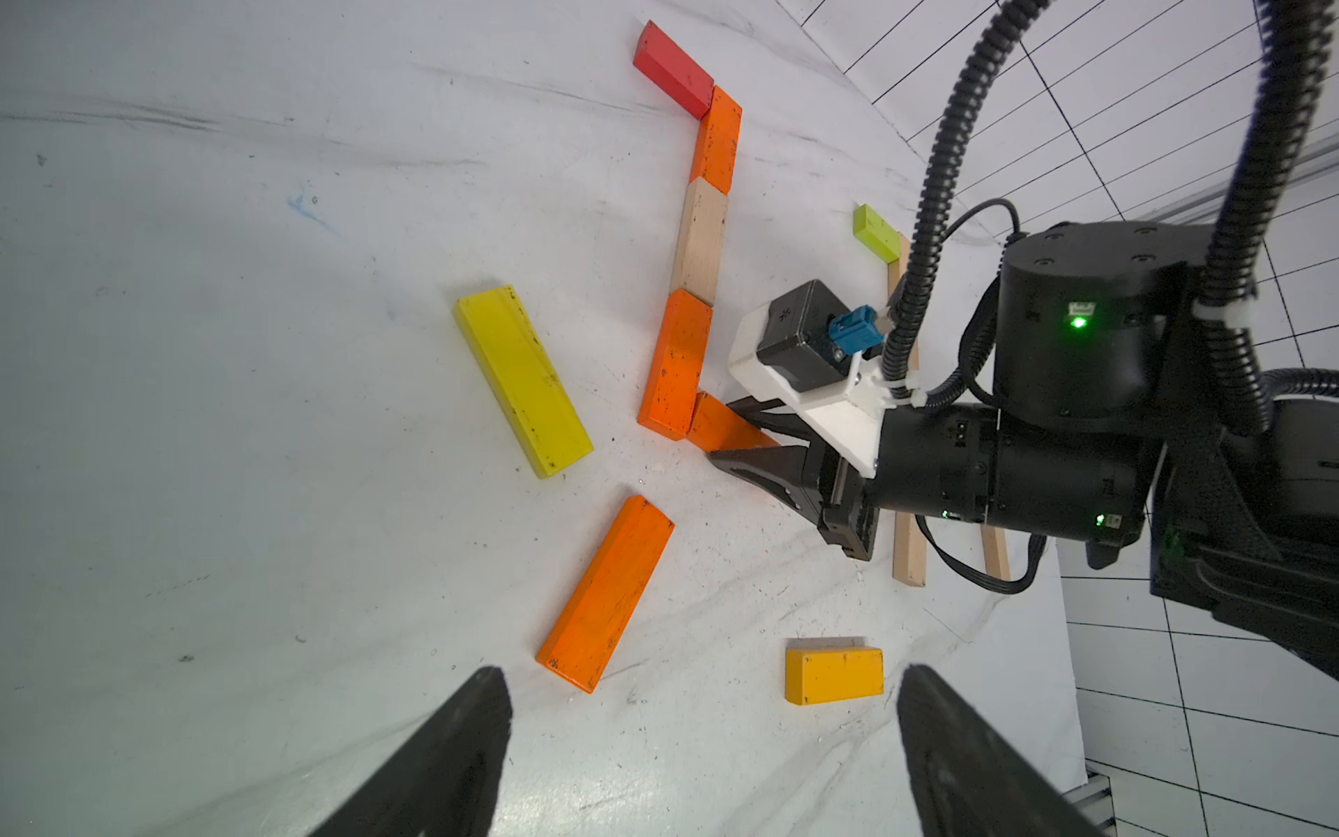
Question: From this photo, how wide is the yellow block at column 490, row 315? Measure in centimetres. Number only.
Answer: 3.0

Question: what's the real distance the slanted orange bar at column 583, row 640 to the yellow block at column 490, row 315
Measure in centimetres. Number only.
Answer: 15.0

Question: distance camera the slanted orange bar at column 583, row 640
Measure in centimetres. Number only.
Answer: 22.2

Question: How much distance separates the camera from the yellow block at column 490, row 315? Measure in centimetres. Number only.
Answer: 22.3

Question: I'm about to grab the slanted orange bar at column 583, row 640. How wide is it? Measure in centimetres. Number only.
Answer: 3.1

